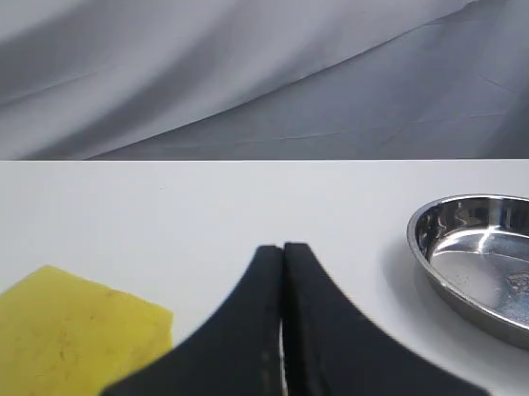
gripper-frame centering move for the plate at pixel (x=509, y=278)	right: 21.0 cm; down: 17.2 cm
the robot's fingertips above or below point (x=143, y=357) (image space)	above
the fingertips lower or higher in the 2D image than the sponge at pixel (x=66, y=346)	higher
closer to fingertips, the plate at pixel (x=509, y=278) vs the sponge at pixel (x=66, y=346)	sponge
